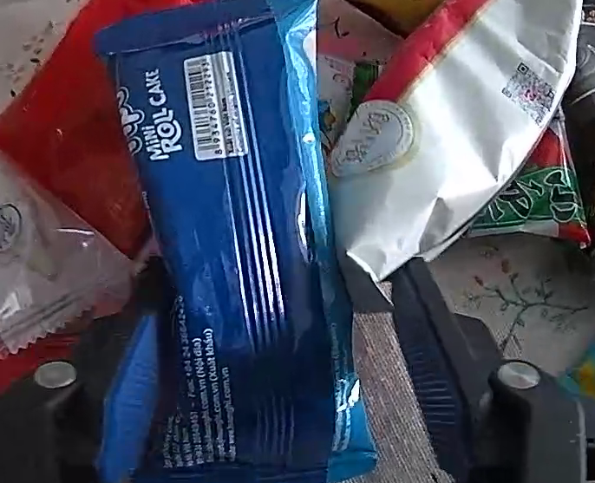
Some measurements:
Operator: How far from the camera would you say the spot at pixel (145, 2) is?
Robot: 152 millimetres
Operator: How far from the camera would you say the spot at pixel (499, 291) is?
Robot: 172 millimetres
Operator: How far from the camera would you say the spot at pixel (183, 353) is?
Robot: 117 millimetres
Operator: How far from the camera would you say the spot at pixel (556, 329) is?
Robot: 168 millimetres
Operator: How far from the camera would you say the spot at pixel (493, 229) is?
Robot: 167 millimetres
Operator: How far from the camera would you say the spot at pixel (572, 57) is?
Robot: 155 millimetres
